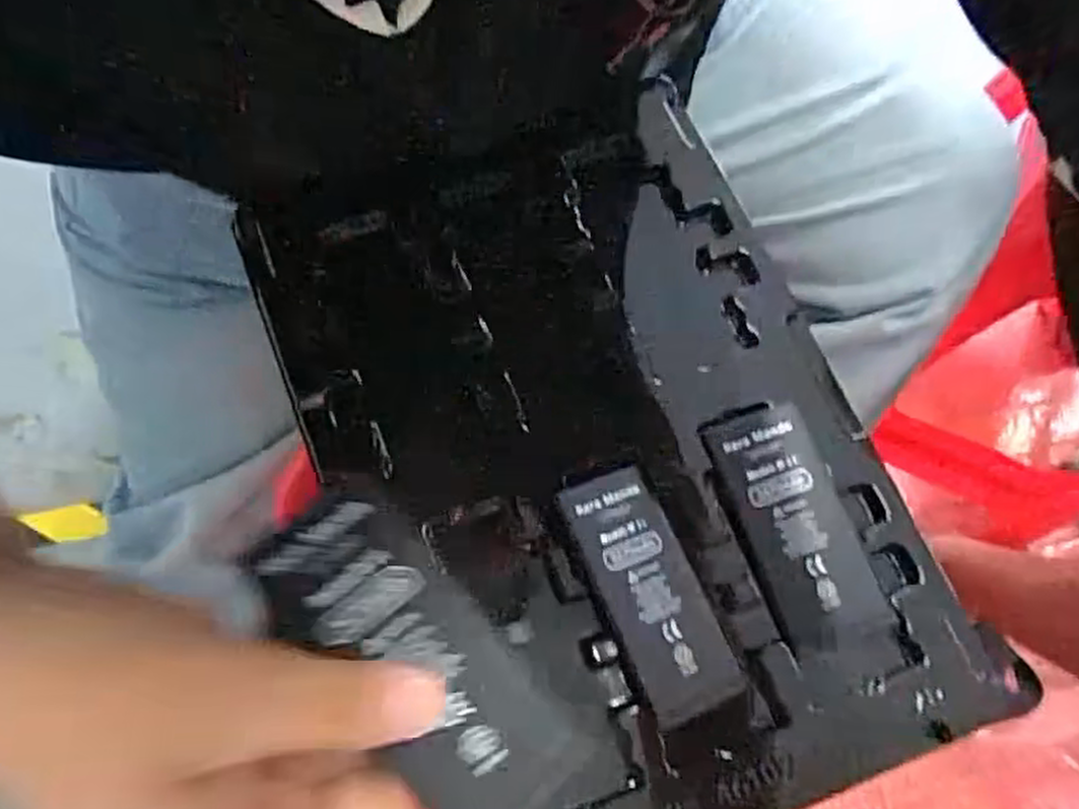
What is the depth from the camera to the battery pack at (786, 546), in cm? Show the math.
Edges: (741, 411), (851, 652)
True span parallel to the image plane: about 11.1 cm
Apparent span = sqrt((851 - 741)^2 + (652 - 411)^2) = 265 px
Focal length: about 780 px
Distance = focal length * true span / apparent span = 780 * 11.1 / 265 = 32.7 cm
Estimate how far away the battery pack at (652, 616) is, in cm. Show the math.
Edges: (594, 478), (706, 714)
True span parallel to the image plane: about 10.6 cm
Apparent span = sqrt((706 - 594)^2 + (714 - 478)^2) = 261 px
Distance = focal length * true span / apparent span = 780 * 10.6 / 261 = 31.7 cm
